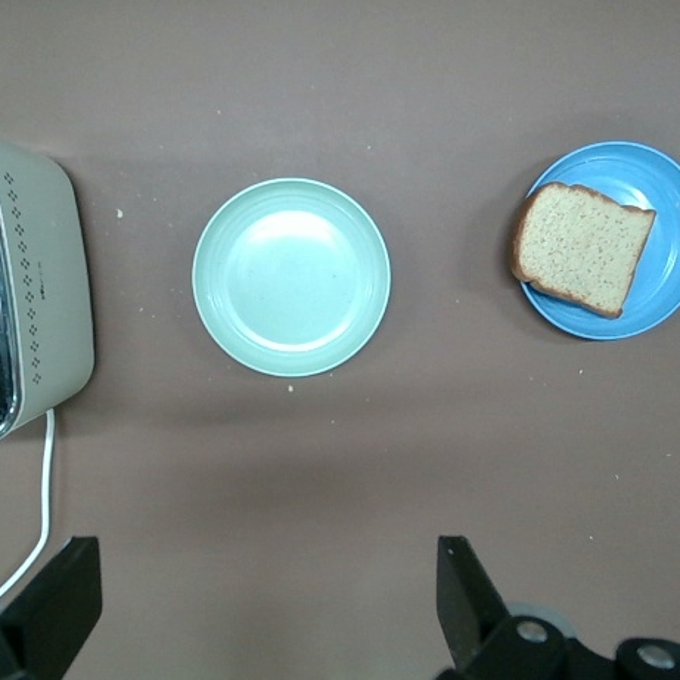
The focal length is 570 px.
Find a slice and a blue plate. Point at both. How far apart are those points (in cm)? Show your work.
Slice: at (578, 244), depth ≈ 55.7 cm
Blue plate: at (629, 171), depth ≈ 57.6 cm
Offset in the image plane ≈ 9.8 cm
Depth offset = 57.6 - 55.7 = 1.9 cm
Straight-line distance = √(offset in the image plane² + depth offset²) = √(9.8² + 1.9²) = 10.0 cm
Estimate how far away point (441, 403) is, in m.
0.614
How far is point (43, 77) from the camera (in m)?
0.564
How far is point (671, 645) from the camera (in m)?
0.097
